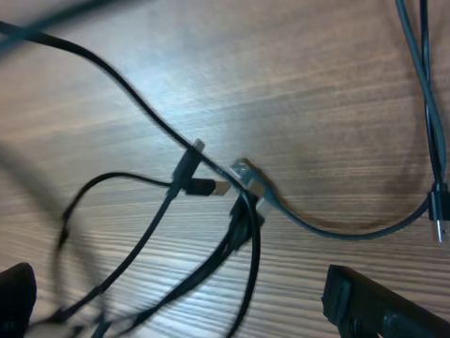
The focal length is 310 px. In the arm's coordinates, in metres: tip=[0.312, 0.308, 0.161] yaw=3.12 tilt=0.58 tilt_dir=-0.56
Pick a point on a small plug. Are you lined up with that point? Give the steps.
Small plug: pixel (442, 197)
Spot straight below the gripper: (291, 186)
Error right in the picture ≈ 0.092 m
Error up in the picture ≈ 0.005 m, ignoring height (the point only appears below the landing spot because of the viewpoint)
Picture right, in the arm's axes = (cos(yaw), sin(yaw)) = (cos(3.12), sin(3.12)) = (-1.000, 0.022)
Picture up, in the arm's axes = (-sin(yaw), cos(yaw)) = (-0.022, -1.000)
Move = error right * picture right + error up * picture up = 0.092 * (-1.000, 0.022) + 0.005 * (-0.022, -1.000) = (-0.092, -0.003) m
Goal = tip + move = (0.312, 0.308) + (-0.092, -0.003) = (0.220, 0.305) m
Length of the move = sqrt((-0.092)^2 + (-0.003)^2) = 0.092 m
Lined up (within 0.02 m)? 0.092 >= 0.02, so no
